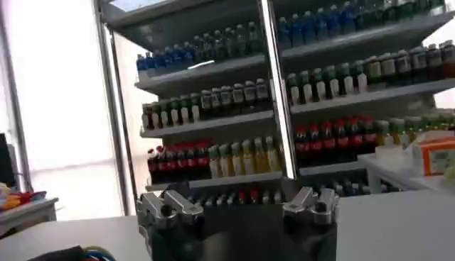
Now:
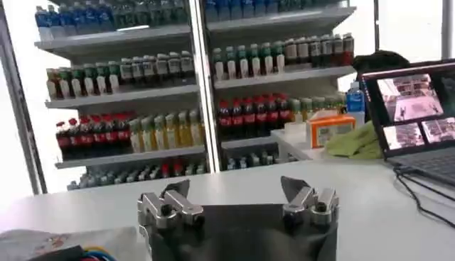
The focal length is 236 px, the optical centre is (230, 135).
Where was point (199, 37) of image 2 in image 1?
[276, 64]
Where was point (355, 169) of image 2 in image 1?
out of view
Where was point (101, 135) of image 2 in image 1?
[183, 161]
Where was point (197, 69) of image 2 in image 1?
[274, 96]
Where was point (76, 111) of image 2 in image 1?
[163, 140]
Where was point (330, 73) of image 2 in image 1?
[425, 89]
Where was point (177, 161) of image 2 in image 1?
[254, 187]
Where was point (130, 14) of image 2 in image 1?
[210, 51]
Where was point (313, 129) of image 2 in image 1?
[425, 153]
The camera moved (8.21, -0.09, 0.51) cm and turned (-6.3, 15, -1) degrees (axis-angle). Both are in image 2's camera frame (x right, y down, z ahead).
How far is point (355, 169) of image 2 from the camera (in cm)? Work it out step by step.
In image 1: out of view, so can't triangulate
Depth by eye ~ 56.6 cm
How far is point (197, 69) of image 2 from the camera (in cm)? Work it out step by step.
In image 1: (274, 96)
Lens distortion: small
Without the rotation = (274, 96) rotated by (6.3, -15, 1) degrees = (213, 70)
Parallax in x = 213 - 197 = 16 px
Pixels from centre = 213 - 230 = -17 px
Depth = (focal length * move right - pixels from centre * move ahead) / parallax = (236 * 8.21 - (-17) * 0.51) / 16 = (1937.56 - (-8.67)) / 16 = 1946.23 / 16 = 121.6 cm
